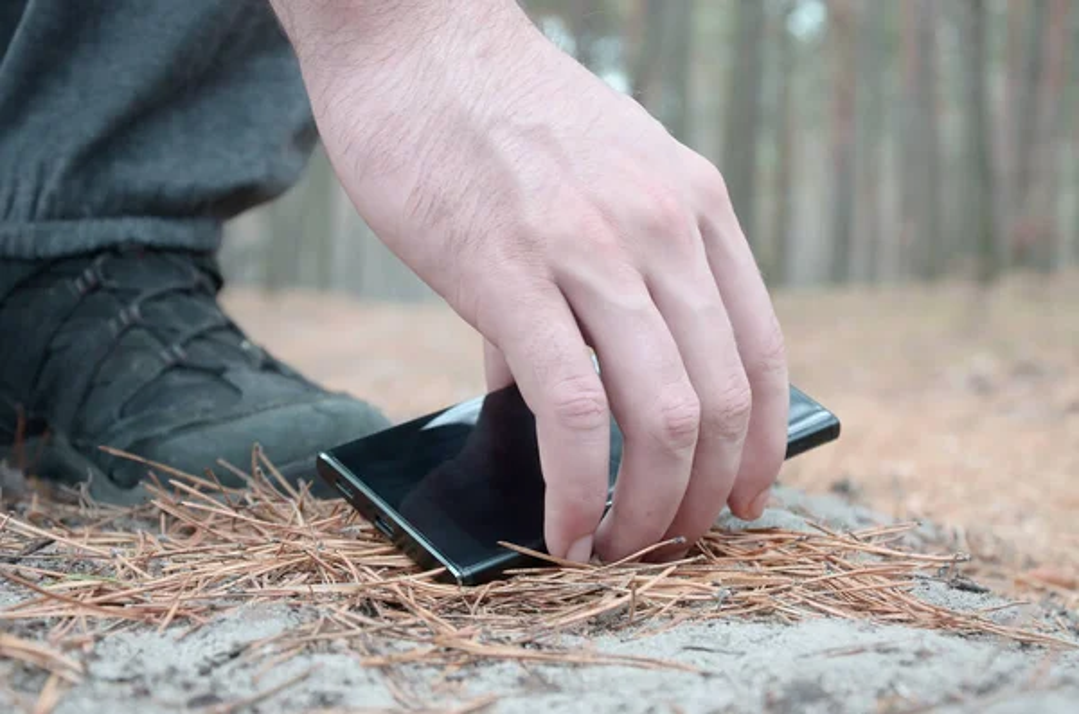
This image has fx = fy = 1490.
depth to the black smartphone @ (481, 479) (cm) ... 38.8
the point at (689, 346) depth (from camera) (cm) ... 33.8
the point at (374, 592) depth (from camera) (cm) ... 34.1
camera-to-point at (529, 574) distance (cm) ... 36.3
the point at (414, 484) depth value (cm) ... 38.4
